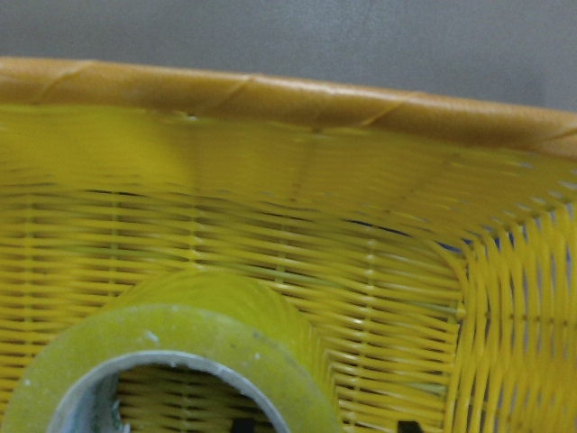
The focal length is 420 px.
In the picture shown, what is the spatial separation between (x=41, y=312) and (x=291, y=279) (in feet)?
0.344

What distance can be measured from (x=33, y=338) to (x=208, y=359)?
0.098m

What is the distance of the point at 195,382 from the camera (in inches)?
6.92

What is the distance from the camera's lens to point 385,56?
0.178 meters

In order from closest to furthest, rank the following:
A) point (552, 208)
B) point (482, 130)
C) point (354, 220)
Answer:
point (482, 130), point (552, 208), point (354, 220)

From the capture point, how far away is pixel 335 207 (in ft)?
0.539

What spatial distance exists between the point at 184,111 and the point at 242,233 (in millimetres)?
70

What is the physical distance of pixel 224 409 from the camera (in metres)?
0.177

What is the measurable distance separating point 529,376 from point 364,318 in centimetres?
6.1

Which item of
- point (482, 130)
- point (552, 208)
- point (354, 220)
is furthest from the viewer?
point (354, 220)

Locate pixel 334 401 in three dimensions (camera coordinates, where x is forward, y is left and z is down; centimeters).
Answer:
(13.6, -1.5, 6.1)

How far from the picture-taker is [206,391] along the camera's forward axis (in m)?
0.176

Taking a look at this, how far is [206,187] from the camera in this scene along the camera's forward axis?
0.163 meters

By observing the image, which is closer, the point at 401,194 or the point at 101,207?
the point at 401,194

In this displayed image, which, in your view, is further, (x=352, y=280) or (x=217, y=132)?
(x=352, y=280)

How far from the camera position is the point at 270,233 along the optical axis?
6.77 inches

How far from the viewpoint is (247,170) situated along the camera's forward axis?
14.6 centimetres

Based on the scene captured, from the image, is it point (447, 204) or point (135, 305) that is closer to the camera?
point (135, 305)

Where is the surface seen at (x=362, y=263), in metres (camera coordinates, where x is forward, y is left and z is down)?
(0.173, -0.030, 0.020)

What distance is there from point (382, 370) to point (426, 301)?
0.113 ft

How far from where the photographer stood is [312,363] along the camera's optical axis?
13.7cm

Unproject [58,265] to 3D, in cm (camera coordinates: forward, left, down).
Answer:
(17.3, 9.6, 2.1)

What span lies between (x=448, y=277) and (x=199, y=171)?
0.108 meters
